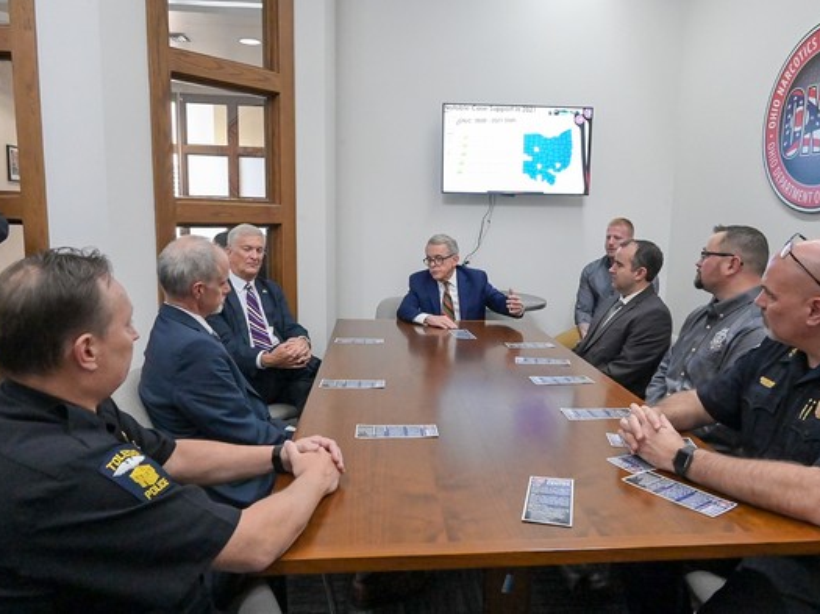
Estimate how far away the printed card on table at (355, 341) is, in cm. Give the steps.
Edges: (333, 340), (384, 341)
Actual size: about 23.7 cm
Size in pixels = sqrt((384 - 333)^2 + (341 - 340)^2) = 51 px
Focal length: about 600 px
Distance from the camera = focal length * actual size / size in pixels = 600 * 23.7 / 51 = 278.8 cm
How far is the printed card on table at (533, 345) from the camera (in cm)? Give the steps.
Edges: (505, 345), (554, 345)
Actual size: about 23.2 cm
Size in pixels = 554 - 505 = 49 px
Distance from the camera = focal length * actual size / size in pixels = 600 * 23.2 / 49 = 284.1 cm
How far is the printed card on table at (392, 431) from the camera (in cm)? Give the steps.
Edges: (355, 431), (438, 431)
Actual size: about 22.3 cm
Size in pixels = 438 - 355 = 83 px
Distance from the camera = focal length * actual size / size in pixels = 600 * 22.3 / 83 = 161.2 cm
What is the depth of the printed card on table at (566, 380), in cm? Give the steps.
Edges: (530, 380), (593, 380)
Actual size: about 22.7 cm
Size in pixels = 593 - 530 = 63 px
Distance from the camera = focal length * actual size / size in pixels = 600 * 22.7 / 63 = 216.2 cm
